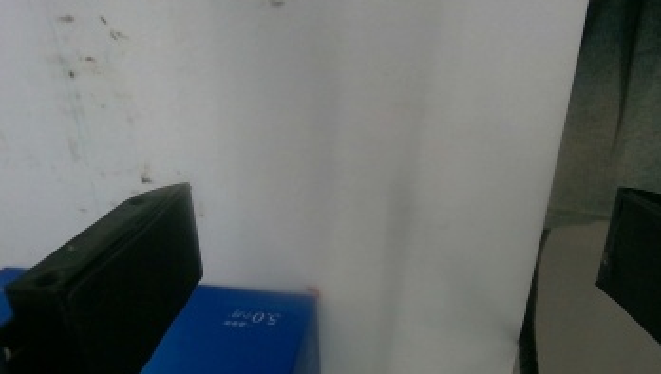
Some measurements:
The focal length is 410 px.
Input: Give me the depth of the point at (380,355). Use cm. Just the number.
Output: 30.4
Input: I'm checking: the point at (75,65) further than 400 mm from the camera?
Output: nope
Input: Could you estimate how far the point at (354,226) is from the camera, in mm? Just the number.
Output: 269
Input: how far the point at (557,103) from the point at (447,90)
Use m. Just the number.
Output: 0.061
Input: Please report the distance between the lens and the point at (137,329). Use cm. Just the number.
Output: 7.5
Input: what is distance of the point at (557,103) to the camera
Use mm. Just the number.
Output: 220
